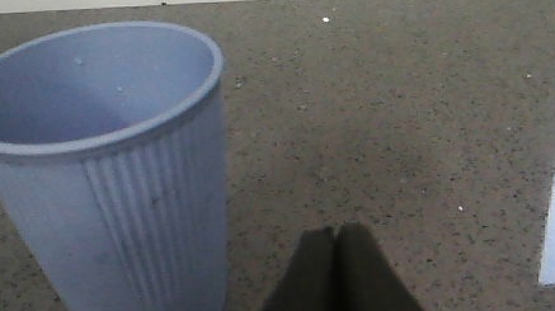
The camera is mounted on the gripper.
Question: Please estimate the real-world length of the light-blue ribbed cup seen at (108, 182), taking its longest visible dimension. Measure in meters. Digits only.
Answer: 0.119

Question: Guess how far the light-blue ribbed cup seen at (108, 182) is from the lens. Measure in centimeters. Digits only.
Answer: 17.5

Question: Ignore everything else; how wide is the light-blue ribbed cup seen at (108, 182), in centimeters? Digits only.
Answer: 7.1

